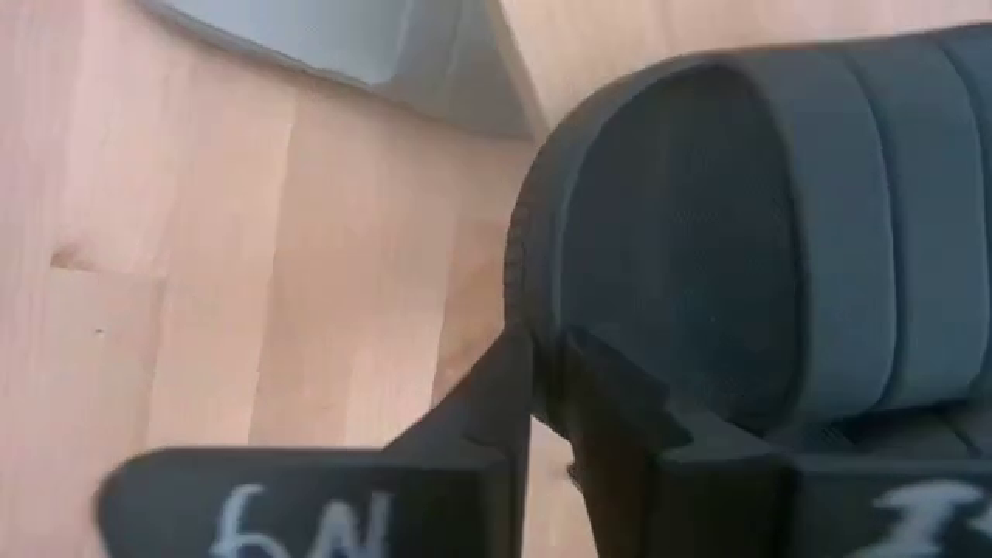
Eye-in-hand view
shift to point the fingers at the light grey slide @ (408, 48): 0.048 m left, then 0.072 m up.
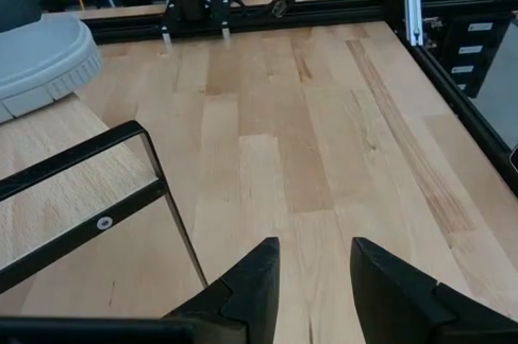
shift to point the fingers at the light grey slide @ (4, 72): 0.177 m left, then 0.055 m up.
